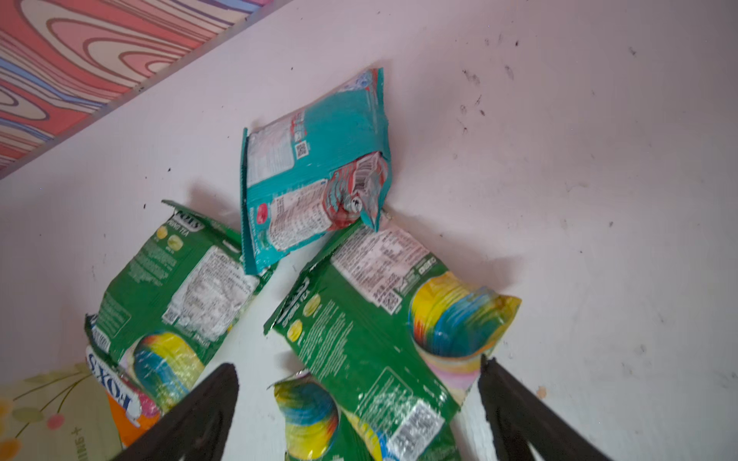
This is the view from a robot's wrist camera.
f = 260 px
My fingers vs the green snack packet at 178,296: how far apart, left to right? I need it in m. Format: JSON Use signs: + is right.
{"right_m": -0.159}
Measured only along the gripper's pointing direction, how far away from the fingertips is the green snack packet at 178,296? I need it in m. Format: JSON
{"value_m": 0.126}
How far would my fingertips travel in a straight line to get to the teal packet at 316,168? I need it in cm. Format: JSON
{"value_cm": 15.8}
